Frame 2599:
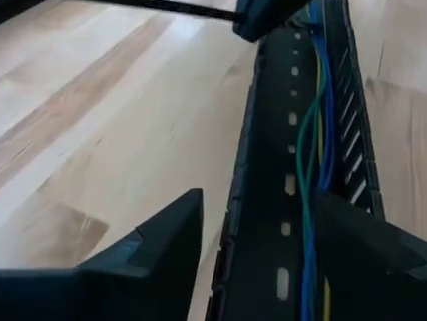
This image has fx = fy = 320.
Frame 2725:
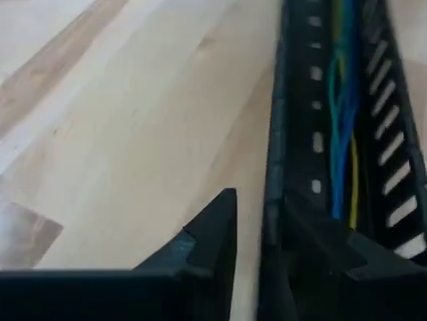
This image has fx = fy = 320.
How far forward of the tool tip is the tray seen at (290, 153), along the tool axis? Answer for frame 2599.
48 millimeters
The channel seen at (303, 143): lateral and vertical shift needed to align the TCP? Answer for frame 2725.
27 millimeters to the right / 2 millimeters up
